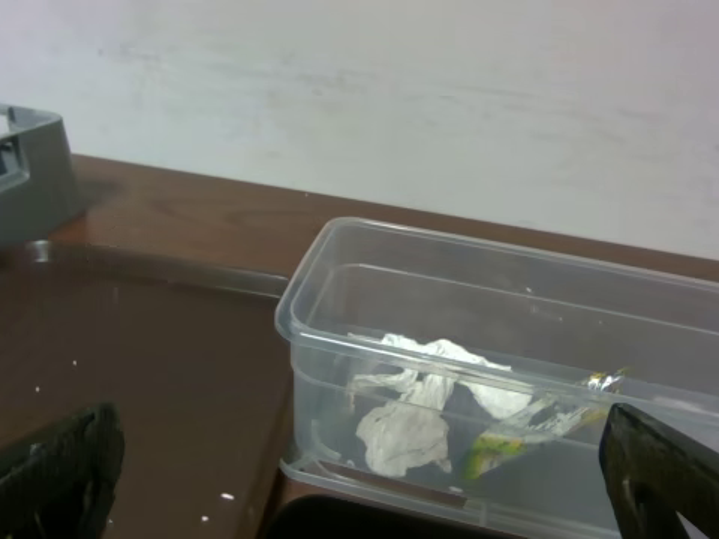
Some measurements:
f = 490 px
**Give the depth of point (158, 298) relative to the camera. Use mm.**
397 mm

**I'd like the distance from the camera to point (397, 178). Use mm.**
602 mm

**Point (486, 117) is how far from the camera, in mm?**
551 mm

